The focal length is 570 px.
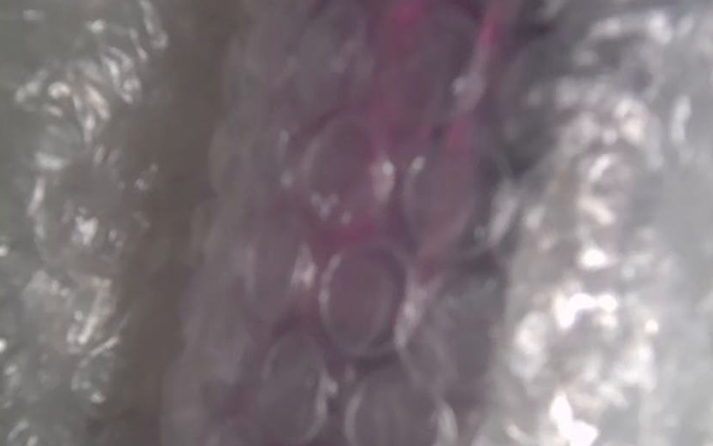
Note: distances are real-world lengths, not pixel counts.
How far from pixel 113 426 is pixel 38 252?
0.03 metres

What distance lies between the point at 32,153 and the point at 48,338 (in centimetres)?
3.0

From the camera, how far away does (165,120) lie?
10.5 cm

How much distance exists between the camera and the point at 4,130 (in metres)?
0.10

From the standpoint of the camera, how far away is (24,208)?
10.0 cm

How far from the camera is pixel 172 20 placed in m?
0.11

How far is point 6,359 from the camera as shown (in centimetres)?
9.7

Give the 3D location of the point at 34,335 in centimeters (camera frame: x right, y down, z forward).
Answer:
(-5.5, 1.9, 9.8)

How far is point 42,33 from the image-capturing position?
104 millimetres

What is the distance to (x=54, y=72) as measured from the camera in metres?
0.10

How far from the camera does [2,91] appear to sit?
0.10m

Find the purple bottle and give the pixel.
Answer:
(395, 92)

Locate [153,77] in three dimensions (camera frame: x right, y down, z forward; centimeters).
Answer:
(-3.6, -2.3, 10.6)
